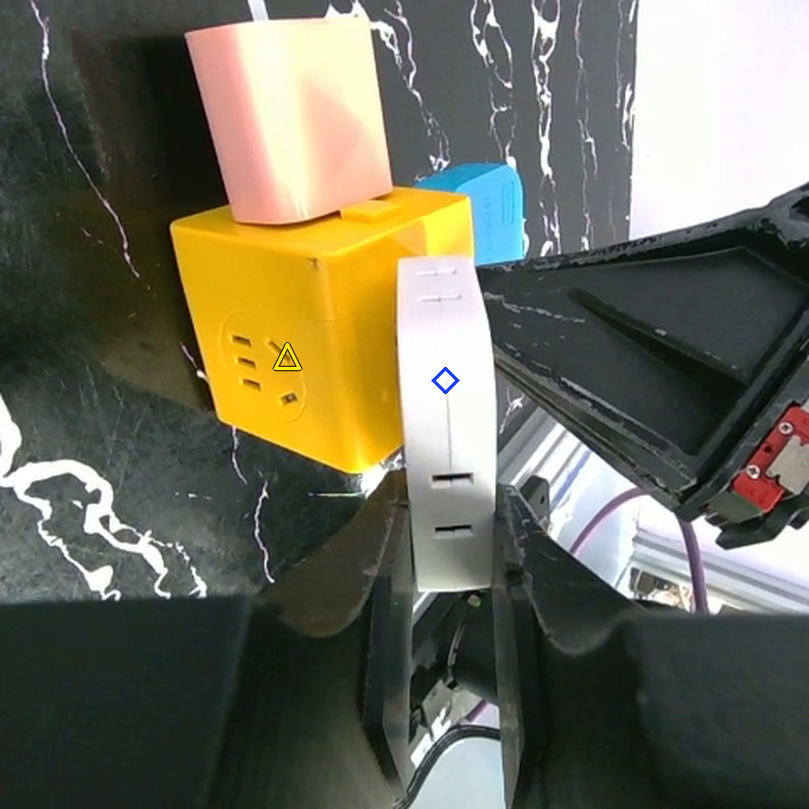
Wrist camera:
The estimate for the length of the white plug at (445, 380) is 7.1cm.
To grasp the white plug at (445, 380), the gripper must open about 1.7cm.
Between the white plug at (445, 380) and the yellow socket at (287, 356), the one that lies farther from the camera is the yellow socket.
